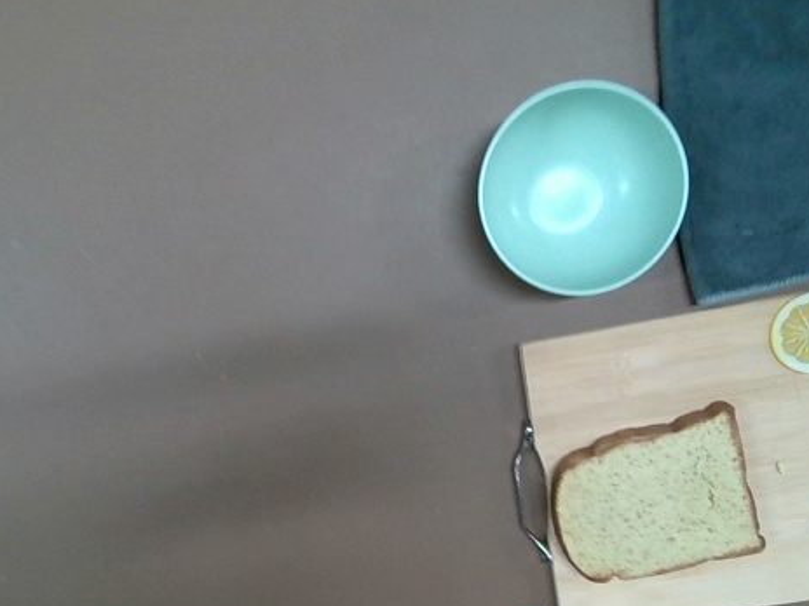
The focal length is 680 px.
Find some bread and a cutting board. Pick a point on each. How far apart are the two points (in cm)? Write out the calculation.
Bread: pixel (656, 500), depth ≈ 49.3 cm
Cutting board: pixel (597, 383), depth ≈ 49.6 cm
Difference across the image ≈ 9.6 cm
Depth difference = 49.6 - 49.3 = 0.3 cm
Straight-line distance = √(difference across the image² + depth difference²) = √(9.6² + 0.3²) = 9.6 cm
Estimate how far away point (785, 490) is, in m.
0.503
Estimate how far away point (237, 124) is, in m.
0.486
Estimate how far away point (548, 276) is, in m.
0.454
